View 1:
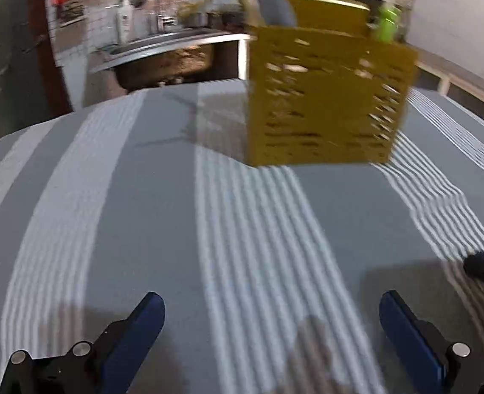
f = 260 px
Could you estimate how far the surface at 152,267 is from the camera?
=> approx. 16.7 cm
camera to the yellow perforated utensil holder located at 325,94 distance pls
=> approx. 20.0 cm
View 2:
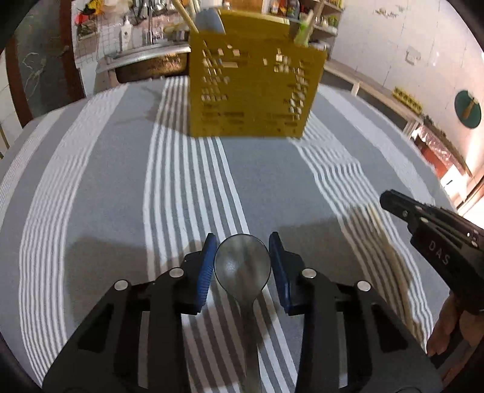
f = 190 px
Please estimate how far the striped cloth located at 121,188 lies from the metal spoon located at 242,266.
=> approx. 13.7 cm
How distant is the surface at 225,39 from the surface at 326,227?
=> approx. 20.4 cm
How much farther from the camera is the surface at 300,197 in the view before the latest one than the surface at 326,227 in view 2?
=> 5.1 cm
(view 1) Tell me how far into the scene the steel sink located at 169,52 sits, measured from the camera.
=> approx. 89.9 cm
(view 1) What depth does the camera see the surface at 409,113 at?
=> approx. 34.5 cm
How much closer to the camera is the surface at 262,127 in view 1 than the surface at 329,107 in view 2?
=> 11.6 cm
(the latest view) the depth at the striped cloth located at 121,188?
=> approx. 15.7 cm
